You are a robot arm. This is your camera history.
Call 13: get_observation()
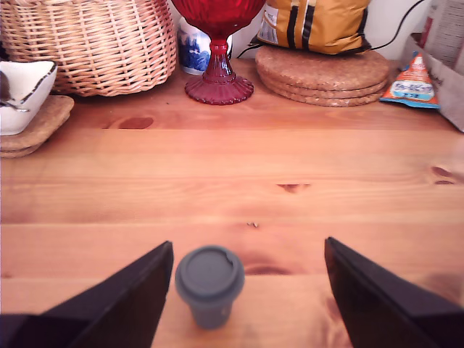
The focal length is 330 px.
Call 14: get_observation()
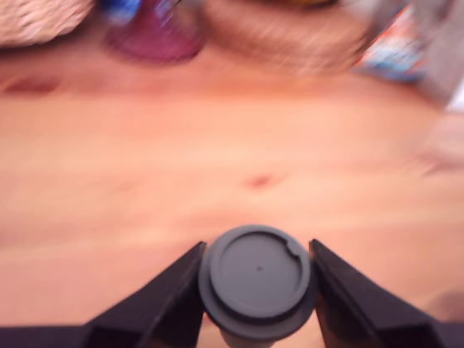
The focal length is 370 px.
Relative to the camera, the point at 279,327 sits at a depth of four inches.
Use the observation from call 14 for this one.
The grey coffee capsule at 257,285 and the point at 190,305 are one inch apart.
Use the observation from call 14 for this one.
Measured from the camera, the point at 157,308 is three inches away.
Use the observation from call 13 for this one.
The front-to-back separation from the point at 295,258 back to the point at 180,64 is twelve inches.
